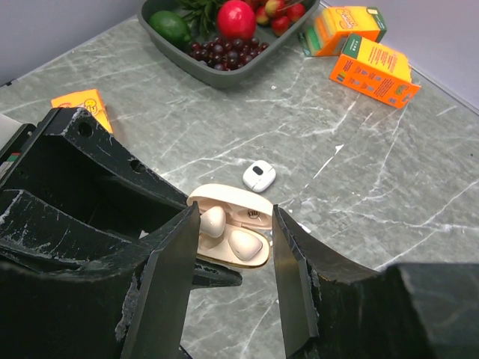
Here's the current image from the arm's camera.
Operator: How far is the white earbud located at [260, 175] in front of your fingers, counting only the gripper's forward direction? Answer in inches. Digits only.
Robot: 9.1
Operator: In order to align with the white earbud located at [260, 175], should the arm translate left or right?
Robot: right
